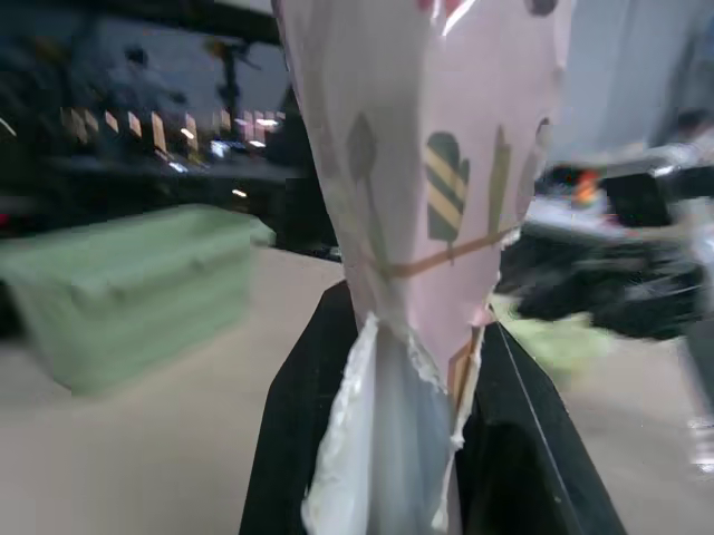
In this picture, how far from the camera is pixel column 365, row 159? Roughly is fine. Around 69 mm.
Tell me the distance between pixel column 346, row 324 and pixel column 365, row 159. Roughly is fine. Somewhere around 27 mm.
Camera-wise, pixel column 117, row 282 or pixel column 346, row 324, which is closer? Pixel column 346, row 324, it seems.
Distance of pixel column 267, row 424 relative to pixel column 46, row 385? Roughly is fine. Somewhere around 445 mm.
